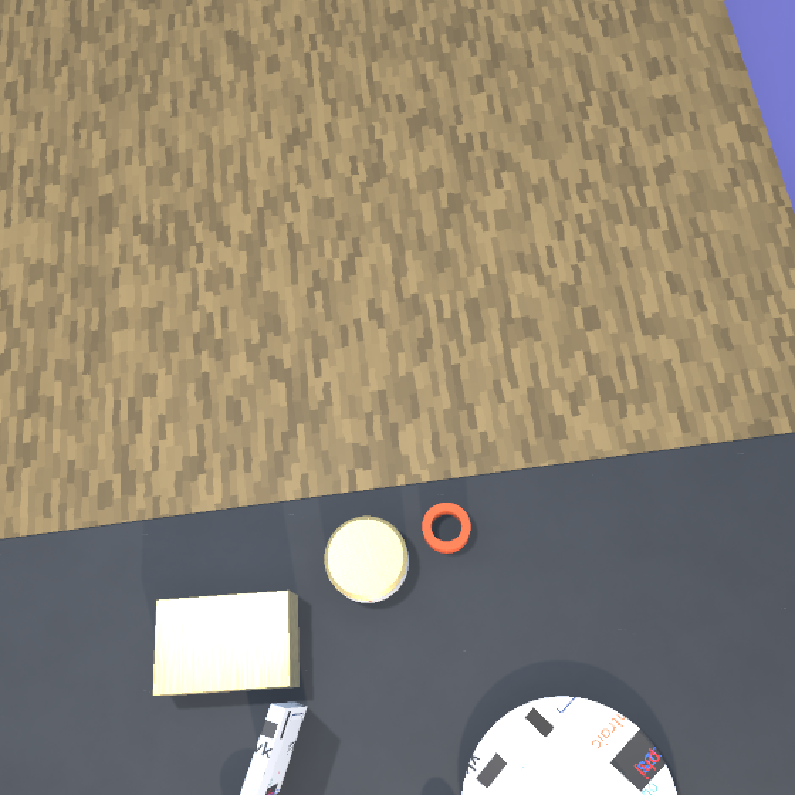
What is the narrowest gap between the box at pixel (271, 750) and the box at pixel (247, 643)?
1.4cm
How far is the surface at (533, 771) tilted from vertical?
90 deg
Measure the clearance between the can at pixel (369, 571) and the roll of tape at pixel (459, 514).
2.1cm
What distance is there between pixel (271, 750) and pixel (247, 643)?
11.6cm
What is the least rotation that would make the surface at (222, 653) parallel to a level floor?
0 deg
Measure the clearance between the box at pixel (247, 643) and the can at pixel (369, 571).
3.9cm
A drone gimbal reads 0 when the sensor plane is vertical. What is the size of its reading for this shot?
70 deg
